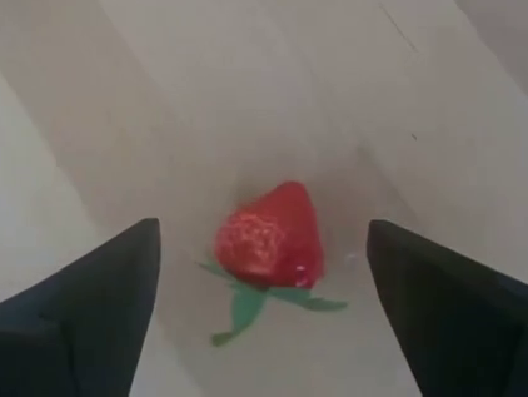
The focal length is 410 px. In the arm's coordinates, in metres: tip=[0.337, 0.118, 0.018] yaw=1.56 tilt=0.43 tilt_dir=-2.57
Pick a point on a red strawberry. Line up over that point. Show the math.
Red strawberry: at (268, 248)
Going straight down, the gripper lands at: (278, 242)
Gap right in the image ≈ -0.003 m
Gap up in the image ≈ -0.002 m
Image right, in the arm's axes = (cos(yaw), sin(yaw)) = (cos(1.56), sin(1.56)) = (0.011, 1.000)
Image up, in the arm's axes = (-sin(yaw), cos(yaw)) = (-1.000, 0.011)
Move = gap right × image right + gap up × image up = -0.003 × (0.011, 1.000) + (-0.002) × (-1.000, 0.011) = (0.002, -0.003) m
New position = tip + move = (0.337, 0.118) + (0.002, -0.003) = (0.339, 0.115) m
Distance to move = √(0.002² + (-0.003)²) = 0.004 m
Lined up to begin with (within 0.02 m)? 0.004 < 0.02, so yes
